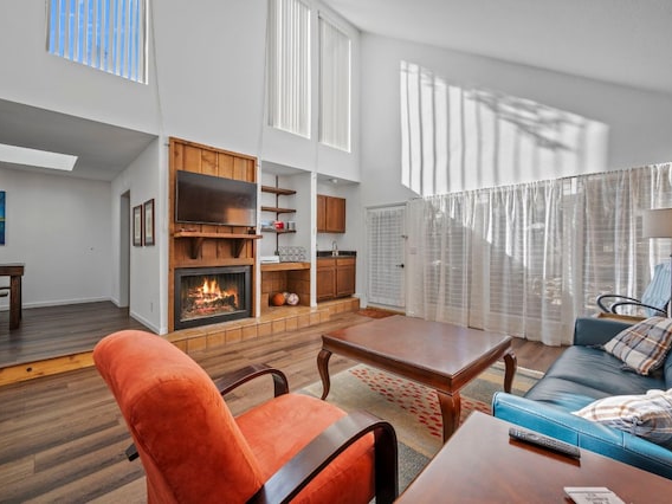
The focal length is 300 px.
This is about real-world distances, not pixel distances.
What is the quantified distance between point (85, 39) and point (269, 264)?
3336 millimetres

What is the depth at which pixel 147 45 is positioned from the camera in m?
3.46

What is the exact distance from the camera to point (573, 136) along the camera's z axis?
3804mm

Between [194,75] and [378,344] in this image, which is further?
[194,75]

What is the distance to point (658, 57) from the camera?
259 centimetres

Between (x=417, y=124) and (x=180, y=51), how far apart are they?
372 centimetres

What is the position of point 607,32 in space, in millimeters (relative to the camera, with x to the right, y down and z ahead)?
(2255, -1823, 2571)

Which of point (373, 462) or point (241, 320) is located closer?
point (373, 462)

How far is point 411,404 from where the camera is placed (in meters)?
2.41

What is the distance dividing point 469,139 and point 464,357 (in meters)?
3.82

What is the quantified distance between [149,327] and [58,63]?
9.82 ft

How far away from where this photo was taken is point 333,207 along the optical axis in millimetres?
6102

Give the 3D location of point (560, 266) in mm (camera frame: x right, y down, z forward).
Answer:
(2826, 189, 3887)

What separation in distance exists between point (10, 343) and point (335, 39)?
672 cm

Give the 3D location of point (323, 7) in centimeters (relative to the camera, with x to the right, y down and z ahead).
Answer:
(-23, -445, 551)

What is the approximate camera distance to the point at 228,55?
4136 mm

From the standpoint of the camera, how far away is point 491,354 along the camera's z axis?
2167 millimetres

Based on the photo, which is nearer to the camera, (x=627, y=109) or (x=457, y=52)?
(x=627, y=109)

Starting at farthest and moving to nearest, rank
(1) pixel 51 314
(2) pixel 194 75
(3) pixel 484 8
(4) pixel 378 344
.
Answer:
(1) pixel 51 314 → (2) pixel 194 75 → (3) pixel 484 8 → (4) pixel 378 344

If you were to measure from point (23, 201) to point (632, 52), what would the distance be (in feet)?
26.9

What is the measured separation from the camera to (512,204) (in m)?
4.25

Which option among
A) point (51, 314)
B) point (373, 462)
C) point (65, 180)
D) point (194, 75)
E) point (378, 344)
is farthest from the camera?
point (65, 180)

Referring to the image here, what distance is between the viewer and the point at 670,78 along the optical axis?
2.87 metres
